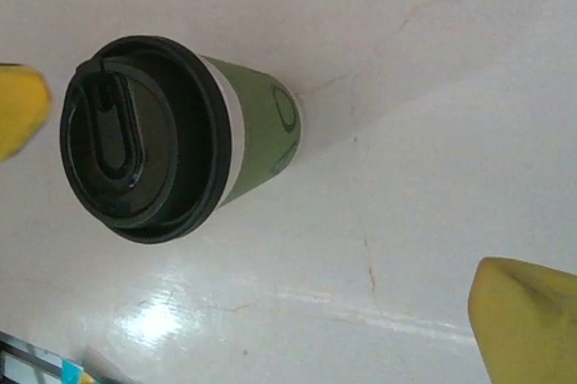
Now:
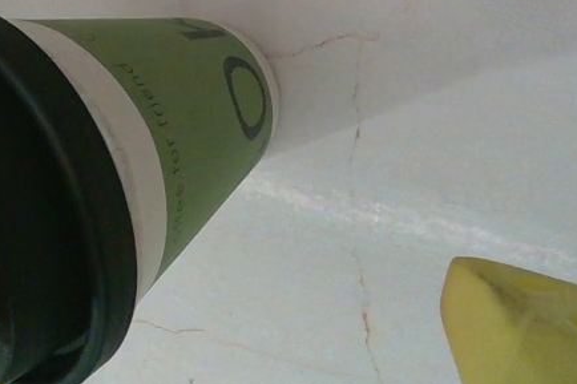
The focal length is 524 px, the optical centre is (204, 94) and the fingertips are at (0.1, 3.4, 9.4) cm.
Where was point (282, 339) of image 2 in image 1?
[312, 301]
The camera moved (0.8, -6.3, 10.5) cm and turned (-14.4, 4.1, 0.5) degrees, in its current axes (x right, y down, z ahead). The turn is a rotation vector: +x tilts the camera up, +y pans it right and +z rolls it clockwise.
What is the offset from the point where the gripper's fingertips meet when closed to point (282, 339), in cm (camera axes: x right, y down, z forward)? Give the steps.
Same point in image 1: (312, 301)
Lens distortion: small
With the camera's turn undone = (312, 301) rotated by (14.4, -4.1, -0.5) degrees = (269, 158)
Disparity in y = 158 - 339 = -181 px
Pixels from centre = 158 - 94 = 64 px
Depth = (focal length * move down - pixels from centre * move ahead) / disparity = (524 * (-6.3) - 64 * 10.5) / (-181) = (-3301.2 - 672) / (-181) = -3973.2 / (-181) = 22.0 cm
Right of the camera = (x - centre x) * depth / focal length = (282 - 204) * 22.0 / 524 = 3.3 cm
Down from the camera = (y - centre y) * depth / focal length = (339 - 94) * 22.0 / 524 = 10.3 cm
From the fingertips = (right, down, depth) - fingertips = (3.3, 10.3, 22.0) - (0.1, 3.4, 9.4) = (3.2, 6.9, 12.6) cm
Between the fingers? no
